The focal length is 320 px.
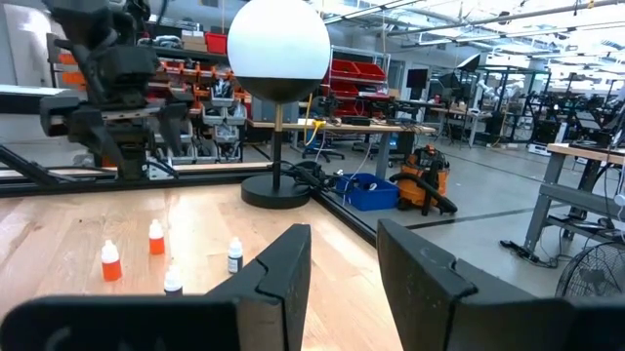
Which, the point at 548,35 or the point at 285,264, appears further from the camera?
the point at 548,35

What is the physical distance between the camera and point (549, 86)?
5.061m

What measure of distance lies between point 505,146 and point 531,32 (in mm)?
1895

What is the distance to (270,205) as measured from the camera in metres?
0.648

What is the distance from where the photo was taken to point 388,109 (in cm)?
382.8

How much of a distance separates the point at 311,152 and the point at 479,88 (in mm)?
3286

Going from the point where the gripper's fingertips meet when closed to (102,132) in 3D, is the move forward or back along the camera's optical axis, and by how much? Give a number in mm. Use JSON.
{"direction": "forward", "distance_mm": 268}

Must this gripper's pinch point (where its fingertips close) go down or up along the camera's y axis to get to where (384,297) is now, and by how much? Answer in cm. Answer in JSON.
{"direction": "down", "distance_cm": 13.5}

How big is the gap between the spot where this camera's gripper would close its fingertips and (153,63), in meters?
0.403

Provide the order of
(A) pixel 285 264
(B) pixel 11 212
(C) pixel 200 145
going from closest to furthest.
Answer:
(A) pixel 285 264
(B) pixel 11 212
(C) pixel 200 145

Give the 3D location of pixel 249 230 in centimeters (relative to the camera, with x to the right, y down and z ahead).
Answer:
(-11.3, 9.2, 54.4)

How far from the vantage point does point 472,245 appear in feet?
7.728

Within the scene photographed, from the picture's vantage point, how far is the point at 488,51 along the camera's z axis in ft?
17.782

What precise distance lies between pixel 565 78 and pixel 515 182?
242.1 centimetres

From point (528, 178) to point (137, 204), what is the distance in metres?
5.022

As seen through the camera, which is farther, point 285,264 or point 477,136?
point 477,136

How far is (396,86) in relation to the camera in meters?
5.136

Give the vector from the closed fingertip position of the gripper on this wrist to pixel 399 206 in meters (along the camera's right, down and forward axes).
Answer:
(0.775, 0.252, 2.817)

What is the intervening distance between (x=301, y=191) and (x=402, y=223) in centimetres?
211.8

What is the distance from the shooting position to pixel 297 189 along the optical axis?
701 millimetres

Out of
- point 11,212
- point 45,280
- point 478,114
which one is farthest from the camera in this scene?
point 478,114

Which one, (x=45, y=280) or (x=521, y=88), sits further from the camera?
(x=521, y=88)

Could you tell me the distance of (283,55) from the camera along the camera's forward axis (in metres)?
0.561

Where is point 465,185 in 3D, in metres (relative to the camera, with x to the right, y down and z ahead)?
(1.823, 0.106, 3.821)

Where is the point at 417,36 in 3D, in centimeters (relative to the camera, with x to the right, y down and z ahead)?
(174.9, -240.0, 536.9)

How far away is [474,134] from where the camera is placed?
531.2cm

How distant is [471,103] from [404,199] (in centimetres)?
324.2
